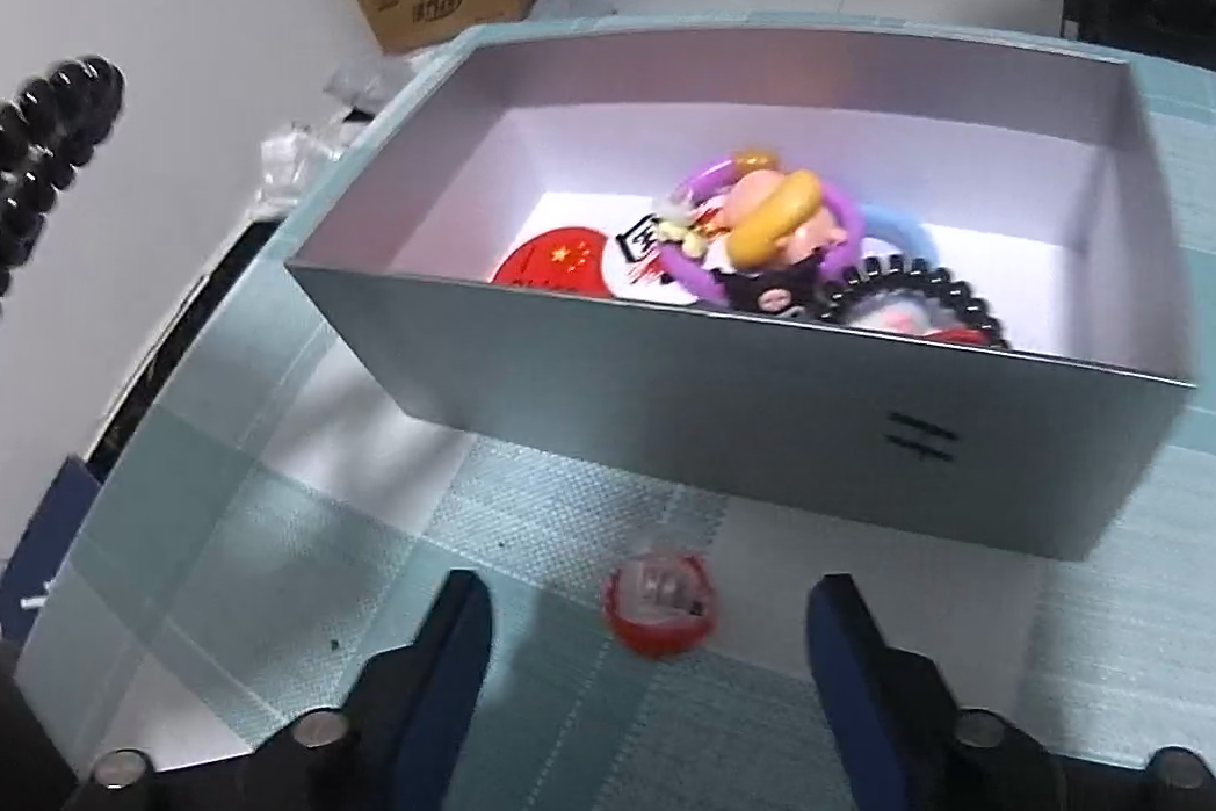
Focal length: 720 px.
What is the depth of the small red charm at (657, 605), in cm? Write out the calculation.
Physical span ≈ 2.2 cm
Edges: (608, 624), (712, 585)
Apparent span = √((712 − 608)² + (624 − 585)²) = 111 px
Depth = focal length × physical span ÷ apparent span = 720 × 2.2 ÷ 111 = 14.3 cm
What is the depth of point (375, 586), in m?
0.166
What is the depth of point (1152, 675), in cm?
11.0
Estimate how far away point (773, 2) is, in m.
1.113
